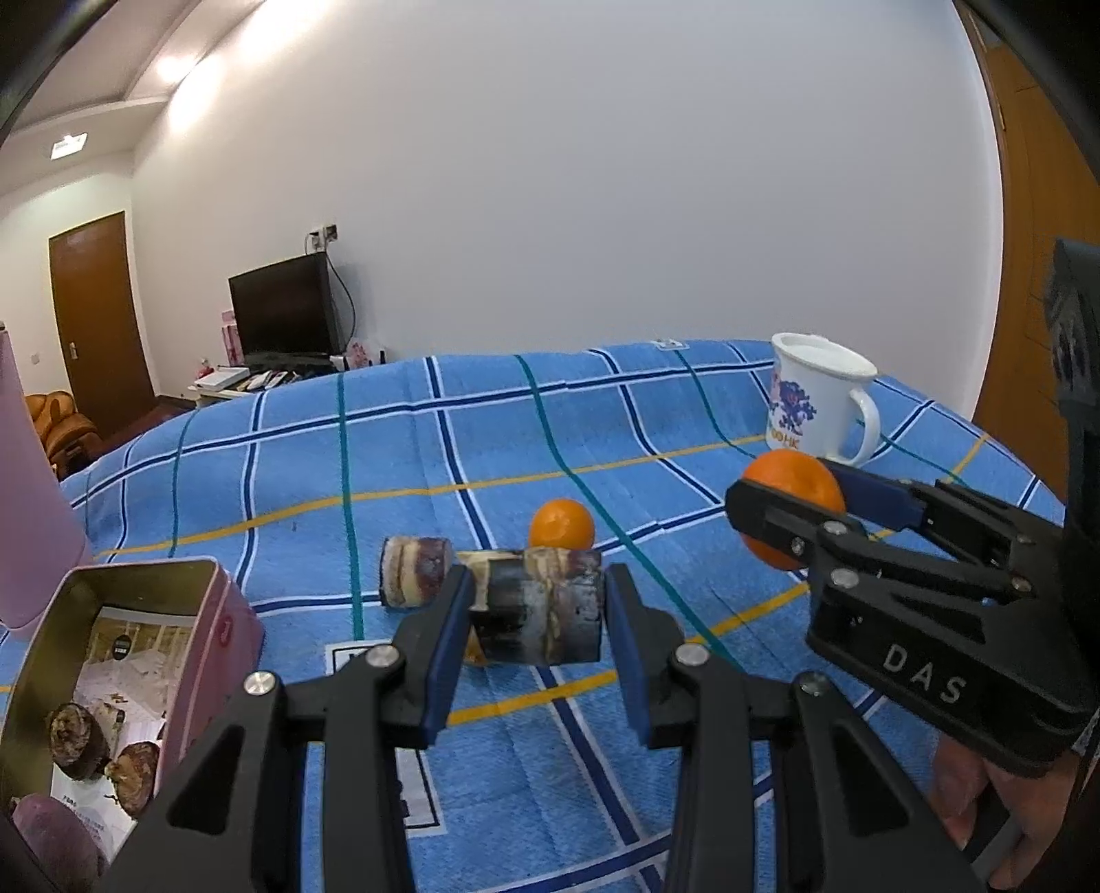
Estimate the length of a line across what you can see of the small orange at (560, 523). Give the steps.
True size: about 3.3 cm
Endpoints: (531, 522), (594, 525)
Size in pixels = sqrt((594 - 531)^2 + (525 - 522)^2) = 63 px
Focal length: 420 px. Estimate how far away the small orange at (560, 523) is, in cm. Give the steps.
Depth = focal length * true size / size in pixels = 420 * 3.3 / 63 = 22.0 cm
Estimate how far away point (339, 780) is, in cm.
4.4
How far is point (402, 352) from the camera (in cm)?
155.8
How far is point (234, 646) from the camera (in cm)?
14.0
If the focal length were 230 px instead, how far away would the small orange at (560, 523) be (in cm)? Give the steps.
Depth = focal length * true size / size in pixels = 230 * 3.3 / 63 = 12.0 cm
